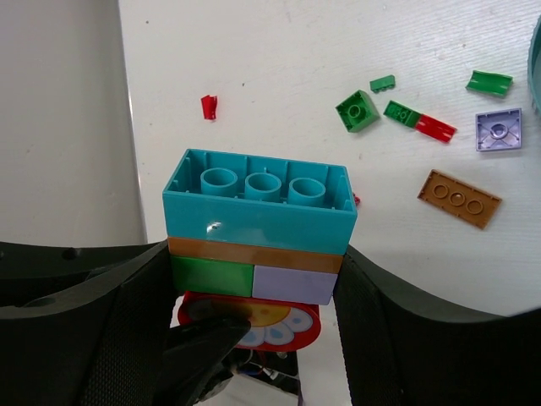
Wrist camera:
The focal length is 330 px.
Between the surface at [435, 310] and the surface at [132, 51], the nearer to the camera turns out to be the surface at [435, 310].
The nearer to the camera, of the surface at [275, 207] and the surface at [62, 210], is the surface at [275, 207].
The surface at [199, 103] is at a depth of 51.9 cm.
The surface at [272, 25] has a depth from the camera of 42.1 cm.
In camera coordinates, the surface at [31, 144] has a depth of 57.2 cm.
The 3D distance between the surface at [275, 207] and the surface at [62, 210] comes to 64.0 cm.
